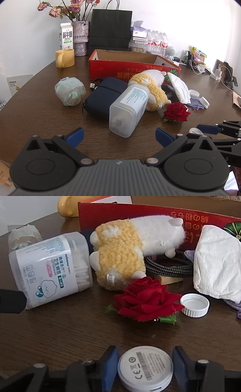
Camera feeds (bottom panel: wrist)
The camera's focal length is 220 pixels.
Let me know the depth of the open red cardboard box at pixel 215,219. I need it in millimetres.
295mm
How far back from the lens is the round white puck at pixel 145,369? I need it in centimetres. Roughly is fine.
13cm
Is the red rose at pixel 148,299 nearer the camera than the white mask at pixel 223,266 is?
Yes
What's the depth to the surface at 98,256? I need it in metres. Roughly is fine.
0.23m
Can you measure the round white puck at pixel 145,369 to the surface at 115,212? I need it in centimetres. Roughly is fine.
30cm
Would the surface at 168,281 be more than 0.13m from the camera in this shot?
Yes
